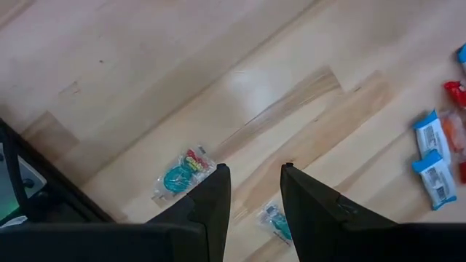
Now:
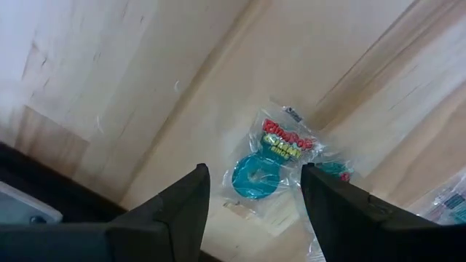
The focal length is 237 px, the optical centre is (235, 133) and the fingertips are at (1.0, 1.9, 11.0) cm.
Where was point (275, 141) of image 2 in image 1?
[191, 160]
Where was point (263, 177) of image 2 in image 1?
[181, 180]
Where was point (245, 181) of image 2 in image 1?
[171, 181]
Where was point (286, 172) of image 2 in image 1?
[193, 178]
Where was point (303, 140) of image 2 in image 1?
[204, 163]
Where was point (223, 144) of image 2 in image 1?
[164, 158]
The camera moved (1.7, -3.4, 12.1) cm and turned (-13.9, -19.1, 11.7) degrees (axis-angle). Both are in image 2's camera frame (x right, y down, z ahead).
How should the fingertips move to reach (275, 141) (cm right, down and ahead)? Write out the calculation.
Match in image 1: (191, 160)
Lens distortion: small
Without the rotation = (191, 160) rotated by (13.9, 19.1, -11.7) degrees = (271, 102)
Parallax in y = 102 - 141 = -39 px
Pixels from centre = 102 - 133 = -31 px
Depth = (focal length * move down - pixels from centre * move ahead) / parallax = (237 * (-3.4) - (-31) * 12.1) / (-39) = (-805.8 - (-375.1)) / (-39) = -430.7 / (-39) = 11.0 cm
Right of the camera = (x - centre x) * depth / focal length = (275 - 235) * 11.0 / 237 = 1.9 cm
Down from the camera = (y - centre y) * depth / focal length = (141 - 133) * 11.0 / 237 = 0.4 cm
From the fingertips = (right, down, depth) - fingertips = (1.9, 0.4, 11.0) - (1.0, 1.9, 11.0) = (0.9, -1.5, 0.0) cm
If I closed now, would that point be between the fingertips? maybe
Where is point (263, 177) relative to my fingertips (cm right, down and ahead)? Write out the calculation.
Match in image 1: (181, 180)
Lens distortion: small
Without the rotation = (181, 180) rotated by (13.9, 19.1, -11.7) degrees = (266, 123)
Parallax in y = 123 - 177 = -54 px
Pixels from centre = 123 - 133 = -10 px
Depth = (focal length * move down - pixels from centre * move ahead) / parallax = (237 * (-3.4) - (-10) * 12.1) / (-54) = (-805.8 - (-121)) / (-54) = -684.8 / (-54) = 12.7 cm
Right of the camera = (x - centre x) * depth / focal length = (263 - 235) * 12.7 / 237 = 1.5 cm
Down from the camera = (y - centre y) * depth / focal length = (177 - 133) * 12.7 / 237 = 2.4 cm
From the fingertips = (right, down, depth) - fingertips = (1.5, 2.4, 12.7) - (1.0, 1.9, 11.0) = (0.5, 0.5, 1.7) cm
If I closed now, would that point be between the fingertips? maybe
